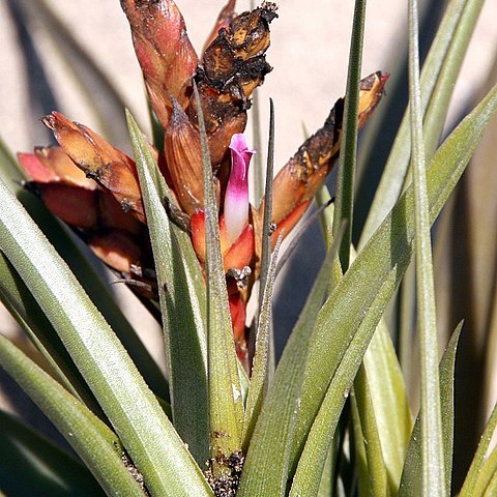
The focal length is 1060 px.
How wide is the pink flower at pixel (x=237, y=188) from the gripper's point of view? Reply in plain English.
About 0.005 m across.

Estimate which is larger: the dried seed pod at pixel (x=317, y=158) or the green leaf at pixel (x=218, y=331). Reply in plain English.
the green leaf

distance from camera to the green leaf at pixel (x=218, y=331)? Reply in plain English.
0.228 m or so.

How much jaw opening does the dried seed pod at pixel (x=317, y=158) require? Reply in plain English.
About 0.010 m.

What distance separates the green leaf at pixel (x=218, y=331) from the pink flower at pixel (x=237, y=188)? Reply in plain English.
0.040 m or so.

